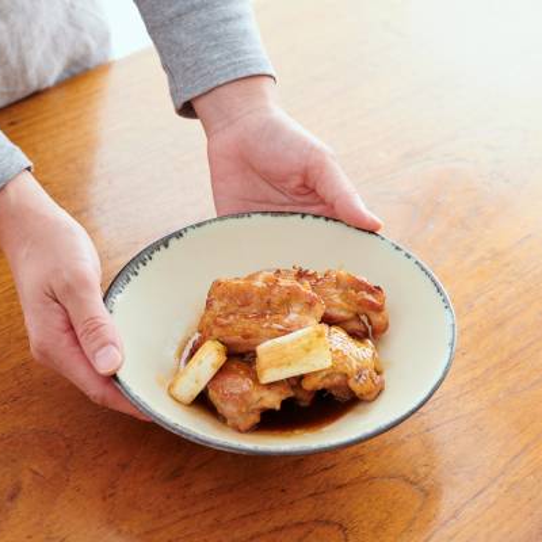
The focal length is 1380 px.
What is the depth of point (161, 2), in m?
1.014
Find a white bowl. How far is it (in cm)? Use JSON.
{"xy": [244, 251], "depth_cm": 89.4}
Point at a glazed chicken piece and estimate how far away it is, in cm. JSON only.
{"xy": [344, 300], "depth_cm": 84.3}
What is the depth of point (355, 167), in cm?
104.5
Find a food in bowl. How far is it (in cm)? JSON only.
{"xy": [285, 343], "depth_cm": 79.9}
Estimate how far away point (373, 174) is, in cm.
103.9
